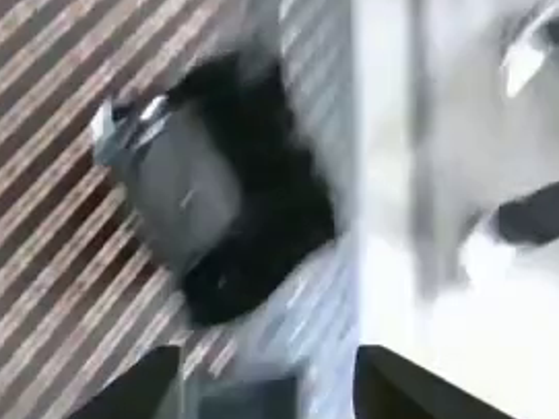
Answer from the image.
camera-to-point at (267, 223) distance (centimetres): 26.2
the point at (430, 153) vs the point at (166, 192) depth delta (centimetres): 171.8
camera-to-point at (271, 409) distance (centimetres): 28.0
real distance the point at (110, 50) to the point at (271, 409) (centimetres): 15.8
the point at (110, 50) distance from viewpoint (centimetres): 24.2
the point at (287, 5) or the point at (399, 178) nearer camera: point at (287, 5)
3D distance between the point at (430, 153) and the point at (267, 223) (centimetres): 177.0
